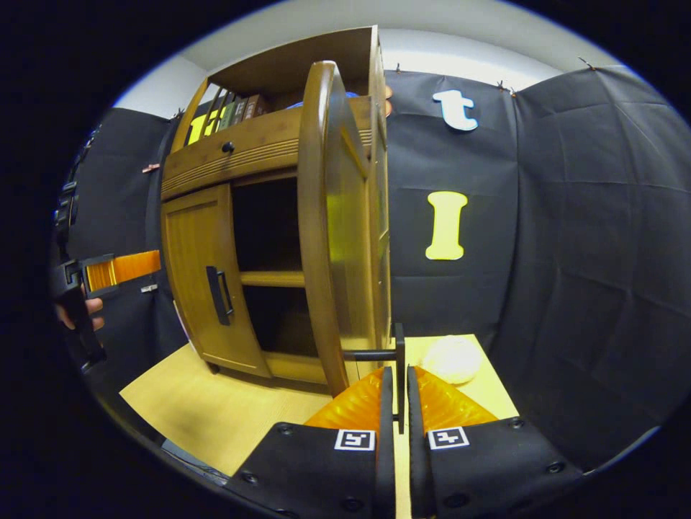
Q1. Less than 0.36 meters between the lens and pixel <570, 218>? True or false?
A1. False.

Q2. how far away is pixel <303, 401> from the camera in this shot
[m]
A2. Roughly 0.466 meters.

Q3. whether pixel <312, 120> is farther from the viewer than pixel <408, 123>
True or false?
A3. False.

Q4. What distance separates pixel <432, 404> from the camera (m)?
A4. Roughly 0.081 meters.

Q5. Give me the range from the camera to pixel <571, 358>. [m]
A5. Roughly 0.441 meters.

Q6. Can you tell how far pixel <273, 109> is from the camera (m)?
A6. Roughly 0.664 meters.

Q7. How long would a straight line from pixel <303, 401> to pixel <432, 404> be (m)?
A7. Roughly 0.522 meters.

